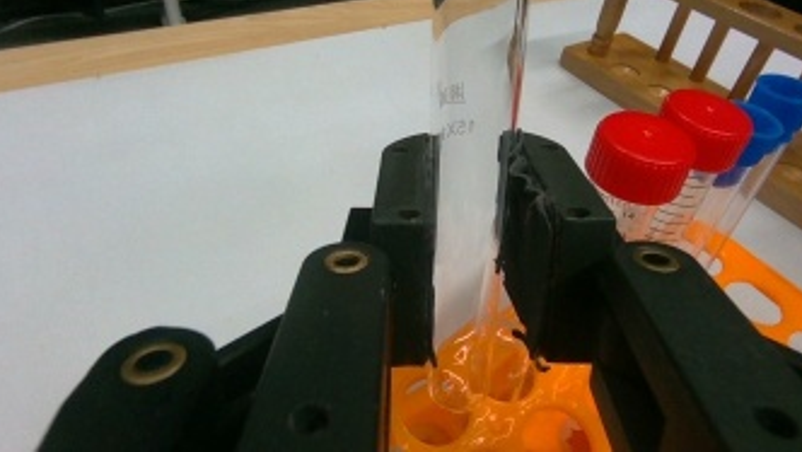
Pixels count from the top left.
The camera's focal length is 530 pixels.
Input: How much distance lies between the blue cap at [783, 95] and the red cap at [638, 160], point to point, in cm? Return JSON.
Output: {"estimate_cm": 6.9}
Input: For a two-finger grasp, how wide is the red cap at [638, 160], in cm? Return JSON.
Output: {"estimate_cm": 2.0}
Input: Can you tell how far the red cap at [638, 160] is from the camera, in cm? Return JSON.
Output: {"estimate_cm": 10.5}
